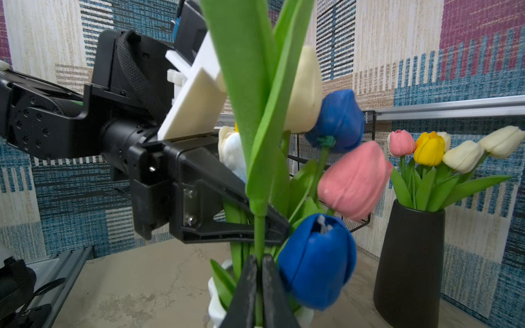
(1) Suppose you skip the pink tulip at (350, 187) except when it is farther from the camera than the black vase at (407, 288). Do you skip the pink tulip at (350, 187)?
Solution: yes
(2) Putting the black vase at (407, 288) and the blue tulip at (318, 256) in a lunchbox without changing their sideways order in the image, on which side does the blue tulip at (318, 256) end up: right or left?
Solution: left
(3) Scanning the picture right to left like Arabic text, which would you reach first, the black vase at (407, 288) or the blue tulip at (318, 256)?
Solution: the black vase
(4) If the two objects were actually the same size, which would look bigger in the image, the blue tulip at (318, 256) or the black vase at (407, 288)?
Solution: the blue tulip
